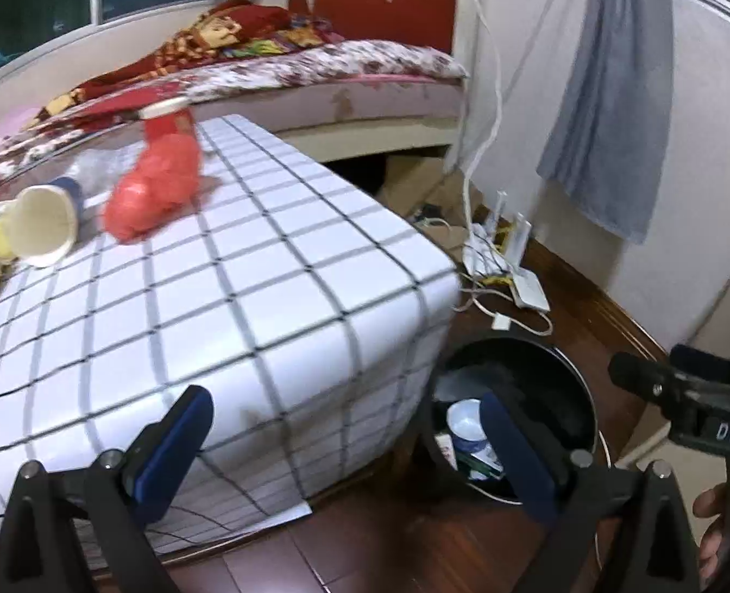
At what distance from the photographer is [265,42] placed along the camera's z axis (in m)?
1.04

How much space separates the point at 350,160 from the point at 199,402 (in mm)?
1012

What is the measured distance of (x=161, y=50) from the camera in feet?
3.51

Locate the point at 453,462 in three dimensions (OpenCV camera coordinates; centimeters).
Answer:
(14.3, 26.2, 46.9)

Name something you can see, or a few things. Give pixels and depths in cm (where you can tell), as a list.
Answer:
- tipped paper cup (46, 225)
- checked table (255, 304): 16.5 cm
- bin (565, 369): 39.0 cm
- red plastic bag (155, 187): 20.4 cm

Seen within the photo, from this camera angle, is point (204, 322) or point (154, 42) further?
point (154, 42)

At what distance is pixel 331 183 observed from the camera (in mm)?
268

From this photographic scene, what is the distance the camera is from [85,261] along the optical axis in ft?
0.63

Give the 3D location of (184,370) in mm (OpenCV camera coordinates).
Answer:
(-82, 34, 133)

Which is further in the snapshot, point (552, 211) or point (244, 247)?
point (552, 211)

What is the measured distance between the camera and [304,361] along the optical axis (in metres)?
0.15

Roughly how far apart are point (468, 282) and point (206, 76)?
0.81 metres

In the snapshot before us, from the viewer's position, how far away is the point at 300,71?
59.0 cm

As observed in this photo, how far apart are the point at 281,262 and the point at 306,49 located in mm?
1410

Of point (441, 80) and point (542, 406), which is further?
point (441, 80)

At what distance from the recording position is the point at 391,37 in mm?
952

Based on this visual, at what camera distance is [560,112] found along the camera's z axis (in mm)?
548

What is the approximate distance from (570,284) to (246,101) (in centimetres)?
96.0
